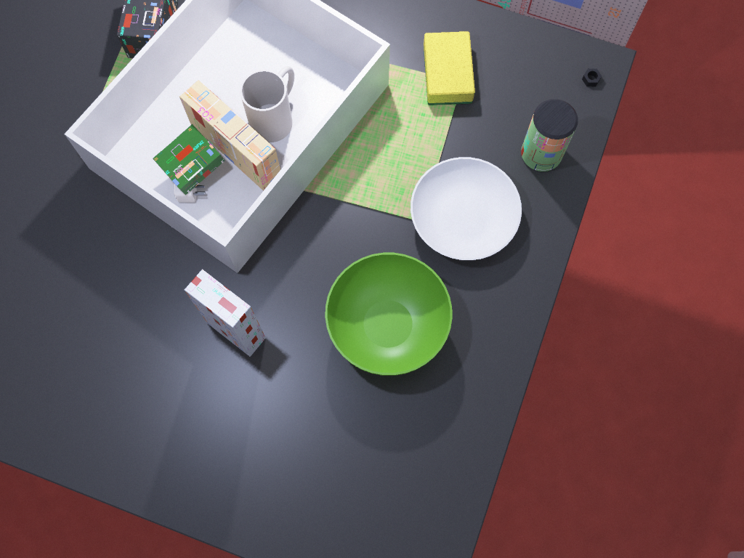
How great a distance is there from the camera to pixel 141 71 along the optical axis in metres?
1.369

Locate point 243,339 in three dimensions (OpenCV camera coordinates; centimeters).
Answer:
(-17.9, 8.4, 124.0)

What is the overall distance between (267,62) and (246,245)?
1.117 feet

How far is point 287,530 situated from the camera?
1.255m

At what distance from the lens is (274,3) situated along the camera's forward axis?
1.462m

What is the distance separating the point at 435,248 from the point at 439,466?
32.3 cm

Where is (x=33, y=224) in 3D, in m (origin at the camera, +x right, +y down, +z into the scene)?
(-0.528, -0.086, 1.395)

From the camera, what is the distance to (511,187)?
54.28 inches

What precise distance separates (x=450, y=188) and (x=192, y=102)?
416 millimetres

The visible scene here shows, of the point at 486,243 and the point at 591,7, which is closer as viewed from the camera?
the point at 486,243

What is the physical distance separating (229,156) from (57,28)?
39.3 cm

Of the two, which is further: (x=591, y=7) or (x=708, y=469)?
(x=708, y=469)

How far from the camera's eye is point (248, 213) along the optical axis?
4.159 ft

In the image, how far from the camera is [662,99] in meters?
2.494

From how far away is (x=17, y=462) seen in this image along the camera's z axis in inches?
50.55

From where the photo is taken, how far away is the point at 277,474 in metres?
1.278

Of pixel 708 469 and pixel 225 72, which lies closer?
pixel 225 72
